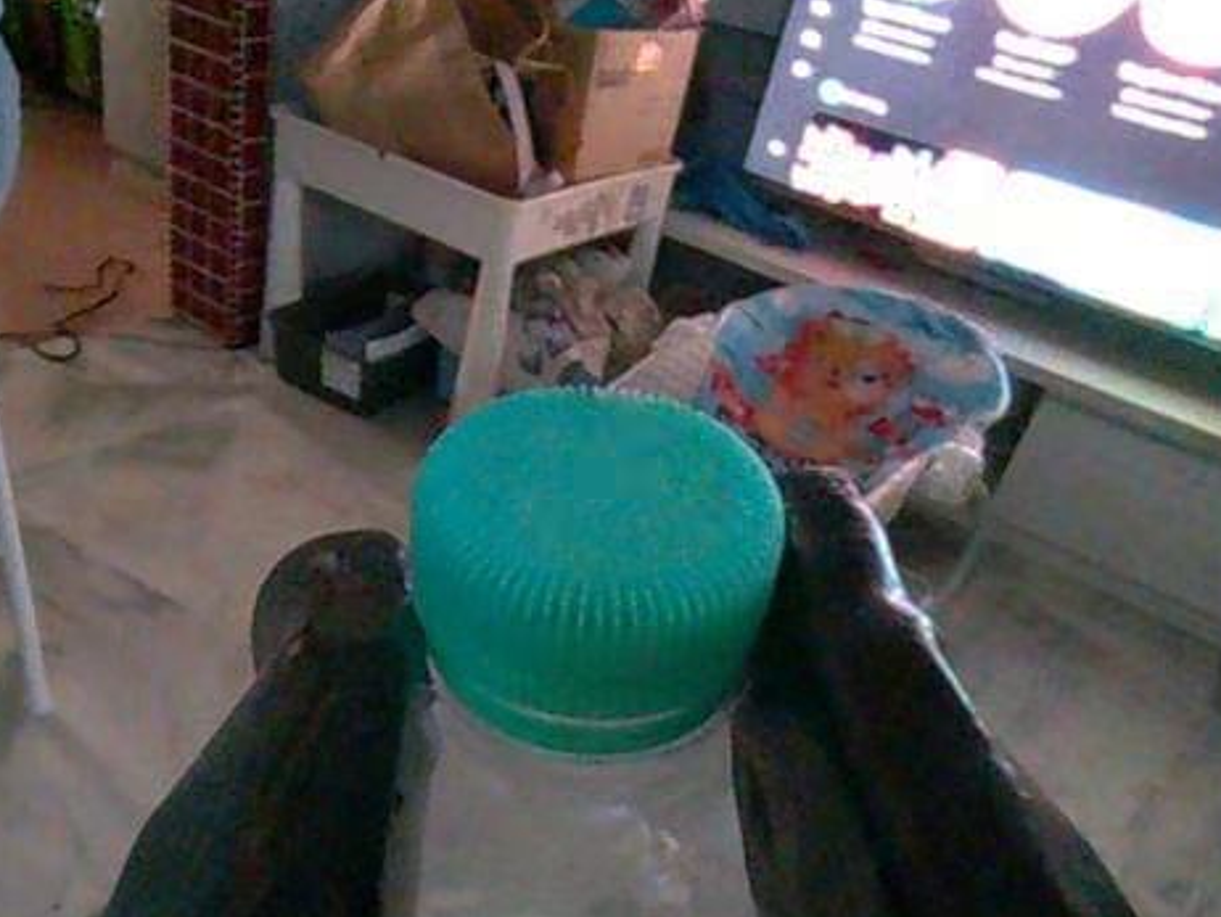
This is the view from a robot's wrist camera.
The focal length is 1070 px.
1. the teal cap @ <598, 529> how wide
A rough figure will do.
3 centimetres
2. From where this photo was taken, how far away is the teal cap @ <598, 529>? A rough figure will do.
8 centimetres
